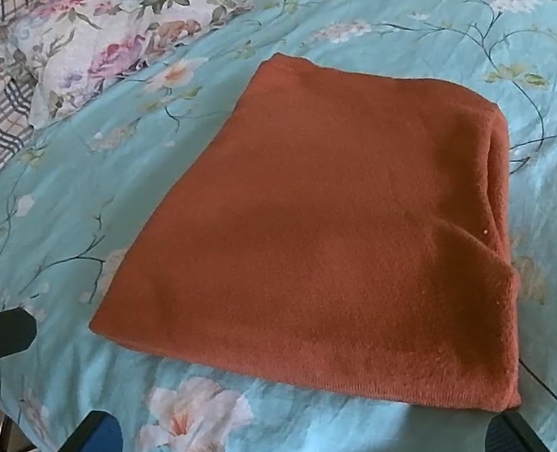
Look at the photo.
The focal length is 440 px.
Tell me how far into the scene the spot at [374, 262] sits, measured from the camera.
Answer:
Somewhere near 8.8 inches.
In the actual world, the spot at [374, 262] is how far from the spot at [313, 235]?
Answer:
roughly 1.6 inches
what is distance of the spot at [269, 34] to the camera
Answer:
23.5 inches or so.
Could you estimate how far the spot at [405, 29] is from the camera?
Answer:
Depth: 19.9 inches.
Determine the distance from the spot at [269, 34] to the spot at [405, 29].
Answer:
I'd say 7.8 inches.
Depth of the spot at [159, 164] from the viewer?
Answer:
It's about 16.9 inches away.
